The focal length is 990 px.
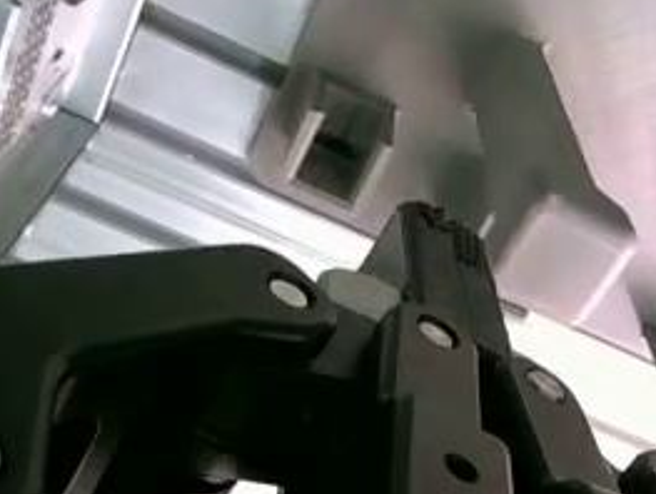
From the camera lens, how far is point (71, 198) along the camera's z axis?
1.283 ft

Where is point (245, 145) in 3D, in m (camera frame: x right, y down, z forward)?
(-0.031, -0.037, 0.376)

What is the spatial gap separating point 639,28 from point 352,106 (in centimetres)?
10.1

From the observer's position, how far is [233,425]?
0.375ft

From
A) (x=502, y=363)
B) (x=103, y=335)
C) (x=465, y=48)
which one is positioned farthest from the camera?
(x=465, y=48)

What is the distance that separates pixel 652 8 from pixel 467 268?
0.718 ft

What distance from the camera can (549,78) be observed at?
310 mm

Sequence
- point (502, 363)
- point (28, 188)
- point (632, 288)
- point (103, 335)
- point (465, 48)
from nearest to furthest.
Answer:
point (103, 335) → point (502, 363) → point (28, 188) → point (465, 48) → point (632, 288)

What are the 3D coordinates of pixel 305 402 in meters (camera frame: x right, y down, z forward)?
(-0.003, 0.018, 0.114)

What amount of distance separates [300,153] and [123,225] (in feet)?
0.33

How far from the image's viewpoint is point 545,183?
0.744 ft

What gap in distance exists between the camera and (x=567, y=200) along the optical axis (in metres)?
0.22

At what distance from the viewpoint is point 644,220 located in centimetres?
37.3

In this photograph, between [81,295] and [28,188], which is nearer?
[81,295]

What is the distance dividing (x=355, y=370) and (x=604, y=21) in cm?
25.9

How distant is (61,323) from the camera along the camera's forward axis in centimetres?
9.4

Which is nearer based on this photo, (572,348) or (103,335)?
(103,335)

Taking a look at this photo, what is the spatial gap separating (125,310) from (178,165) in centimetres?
28.7

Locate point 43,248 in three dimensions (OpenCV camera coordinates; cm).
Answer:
(-11.4, 0.1, 40.2)

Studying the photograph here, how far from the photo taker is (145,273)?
10.8cm

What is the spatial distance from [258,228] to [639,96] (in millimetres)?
151

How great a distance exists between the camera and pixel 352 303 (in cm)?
13.6

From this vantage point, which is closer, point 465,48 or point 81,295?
point 81,295
